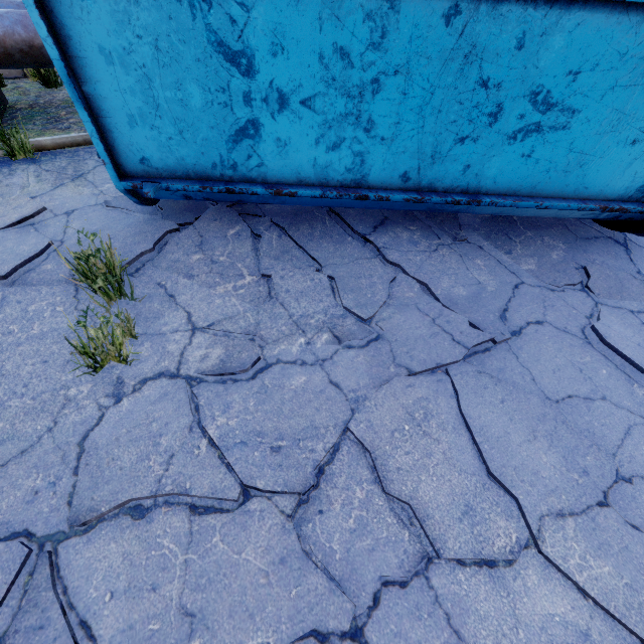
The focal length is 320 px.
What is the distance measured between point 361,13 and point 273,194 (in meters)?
1.31

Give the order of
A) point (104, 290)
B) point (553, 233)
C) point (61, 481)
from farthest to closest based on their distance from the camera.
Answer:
1. point (553, 233)
2. point (104, 290)
3. point (61, 481)

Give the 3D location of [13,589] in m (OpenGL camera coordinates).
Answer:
(-1.45, -1.26, -1.51)

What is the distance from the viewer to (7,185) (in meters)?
3.79

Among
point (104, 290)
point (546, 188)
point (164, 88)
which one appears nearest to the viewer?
point (164, 88)

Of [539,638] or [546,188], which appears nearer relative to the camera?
[539,638]

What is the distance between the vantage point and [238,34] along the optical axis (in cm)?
199

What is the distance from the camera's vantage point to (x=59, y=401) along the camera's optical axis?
6.91ft

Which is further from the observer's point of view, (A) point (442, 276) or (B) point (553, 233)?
(B) point (553, 233)

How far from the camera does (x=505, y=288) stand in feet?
10.2

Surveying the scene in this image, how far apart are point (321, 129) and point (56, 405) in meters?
2.65

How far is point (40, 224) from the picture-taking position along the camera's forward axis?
11.0 feet

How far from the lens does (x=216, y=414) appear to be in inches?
81.2

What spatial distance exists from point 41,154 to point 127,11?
11.9ft

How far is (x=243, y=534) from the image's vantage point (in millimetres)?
1648

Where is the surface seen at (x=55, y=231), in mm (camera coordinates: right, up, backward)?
(-2711, 917, -3279)

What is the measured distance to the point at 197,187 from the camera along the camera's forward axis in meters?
2.73

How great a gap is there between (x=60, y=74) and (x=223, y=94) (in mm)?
1016

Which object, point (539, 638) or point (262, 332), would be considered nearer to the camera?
point (539, 638)

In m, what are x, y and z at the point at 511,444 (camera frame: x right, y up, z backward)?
(1.22, -0.79, -2.07)

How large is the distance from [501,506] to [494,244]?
2.76 meters

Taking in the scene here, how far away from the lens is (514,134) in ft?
8.11

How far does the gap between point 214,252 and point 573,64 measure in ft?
10.0
